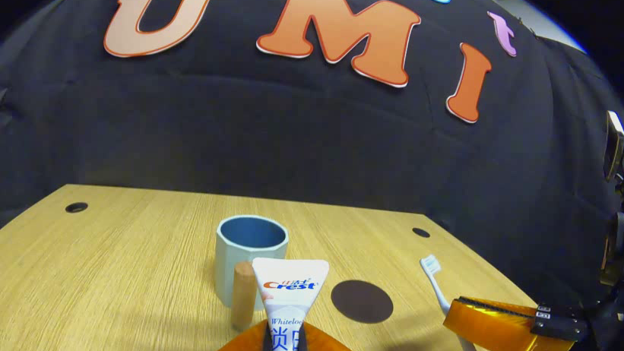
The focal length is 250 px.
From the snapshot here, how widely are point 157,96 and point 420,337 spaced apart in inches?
27.86

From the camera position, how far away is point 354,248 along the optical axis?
43.1 cm

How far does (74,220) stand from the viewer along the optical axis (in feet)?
0.978

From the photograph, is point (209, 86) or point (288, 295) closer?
point (288, 295)

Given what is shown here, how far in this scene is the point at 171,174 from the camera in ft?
1.730

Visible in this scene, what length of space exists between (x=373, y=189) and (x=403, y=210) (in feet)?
0.473

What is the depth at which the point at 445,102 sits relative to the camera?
1.919 feet

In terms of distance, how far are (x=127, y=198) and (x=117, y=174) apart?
0.376ft

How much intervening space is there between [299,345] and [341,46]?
0.599 meters

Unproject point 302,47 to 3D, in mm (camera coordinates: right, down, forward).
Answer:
(-8, -332, 480)

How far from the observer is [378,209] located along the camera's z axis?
685mm

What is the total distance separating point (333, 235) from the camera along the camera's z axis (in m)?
0.466

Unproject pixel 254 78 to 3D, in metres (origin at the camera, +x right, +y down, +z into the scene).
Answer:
(-0.116, -0.250, 0.493)

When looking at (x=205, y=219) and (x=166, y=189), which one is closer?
(x=205, y=219)

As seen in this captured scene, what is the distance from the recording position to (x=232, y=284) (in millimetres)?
227

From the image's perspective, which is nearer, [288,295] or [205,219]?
[288,295]

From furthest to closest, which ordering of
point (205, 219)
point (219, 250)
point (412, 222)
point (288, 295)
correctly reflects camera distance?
1. point (412, 222)
2. point (205, 219)
3. point (219, 250)
4. point (288, 295)

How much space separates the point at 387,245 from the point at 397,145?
0.988 feet

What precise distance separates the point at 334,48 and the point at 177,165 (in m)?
0.485

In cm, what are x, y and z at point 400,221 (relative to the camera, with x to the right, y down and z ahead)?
(24.6, 13.3, 62.9)

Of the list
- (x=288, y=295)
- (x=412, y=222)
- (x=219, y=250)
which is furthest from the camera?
(x=412, y=222)

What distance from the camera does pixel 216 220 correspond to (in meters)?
0.439

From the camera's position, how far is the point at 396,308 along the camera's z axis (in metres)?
0.280
